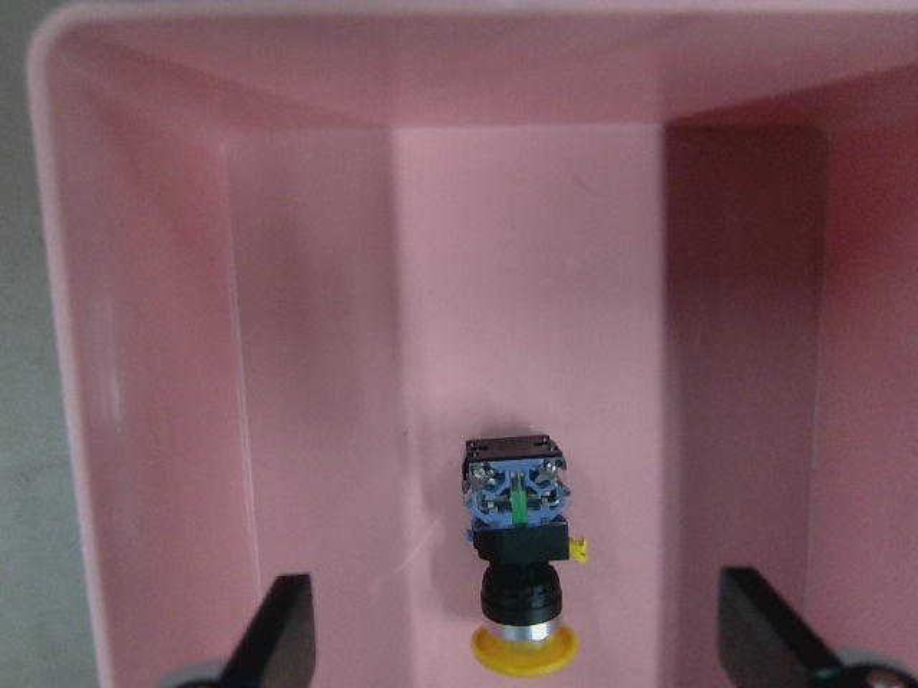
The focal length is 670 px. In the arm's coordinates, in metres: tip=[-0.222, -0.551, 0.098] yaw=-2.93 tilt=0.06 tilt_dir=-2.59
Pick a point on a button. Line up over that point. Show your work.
Button: at (519, 558)
Where the gripper would land: (487, 501)
Error right in the picture ≈ 0.010 m
Error up in the picture ≈ -0.020 m
Picture right, in the arm's axes = (cos(yaw), sin(yaw)) = (cos(-2.93), sin(-2.93)) = (-0.978, -0.210)
Picture up, in the arm's axes = (-sin(yaw), cos(yaw)) = (0.210, -0.978)
Move = error right * picture right + error up * picture up = 0.010 * (-0.978, -0.210) + (-0.020) * (0.210, -0.978) = (-0.014, 0.017) m
Goal = tip + move = (-0.222, -0.551) + (-0.014, 0.017) = (-0.236, -0.534) m
Distance to move = sqrt((-0.014)^2 + 0.017^2) = 0.022 m
Lined up before the move (within 0.02 m)? 0.022 >= 0.02, so no
